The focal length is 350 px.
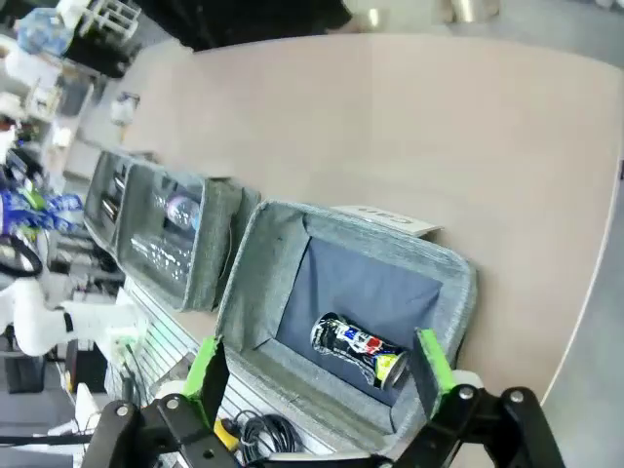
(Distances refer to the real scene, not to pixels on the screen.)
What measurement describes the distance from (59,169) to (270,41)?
1.996 meters

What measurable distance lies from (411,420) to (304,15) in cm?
85.7

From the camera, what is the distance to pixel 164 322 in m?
0.905

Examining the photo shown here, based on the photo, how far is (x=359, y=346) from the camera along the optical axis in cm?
38.3

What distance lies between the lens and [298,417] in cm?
45.4

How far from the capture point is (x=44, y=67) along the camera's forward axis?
2.916 meters

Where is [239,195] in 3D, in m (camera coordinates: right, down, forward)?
(-0.119, -0.075, 0.562)

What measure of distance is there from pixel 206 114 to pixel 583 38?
1.511 m

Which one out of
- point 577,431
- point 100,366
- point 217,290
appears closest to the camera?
point 217,290

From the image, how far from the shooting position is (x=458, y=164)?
400mm

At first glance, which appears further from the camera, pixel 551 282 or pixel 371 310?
pixel 371 310

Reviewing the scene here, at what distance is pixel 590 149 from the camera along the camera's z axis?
30.5 cm

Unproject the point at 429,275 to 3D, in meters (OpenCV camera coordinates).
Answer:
(0.134, 0.039, 0.387)

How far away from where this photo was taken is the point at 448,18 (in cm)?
134.9

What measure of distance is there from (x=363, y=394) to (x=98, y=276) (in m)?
2.675

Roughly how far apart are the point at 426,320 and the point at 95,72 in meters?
4.737

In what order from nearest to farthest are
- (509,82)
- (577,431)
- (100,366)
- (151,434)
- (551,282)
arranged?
(151,434) < (551,282) < (509,82) < (577,431) < (100,366)

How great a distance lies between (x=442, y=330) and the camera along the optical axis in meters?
0.361

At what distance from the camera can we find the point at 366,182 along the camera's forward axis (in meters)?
0.470

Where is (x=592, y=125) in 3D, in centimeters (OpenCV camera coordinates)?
(33.0, -13.7, 30.5)

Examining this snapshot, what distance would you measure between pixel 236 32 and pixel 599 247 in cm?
85.2

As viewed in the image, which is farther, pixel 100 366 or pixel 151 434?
pixel 100 366

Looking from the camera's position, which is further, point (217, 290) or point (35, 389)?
point (35, 389)
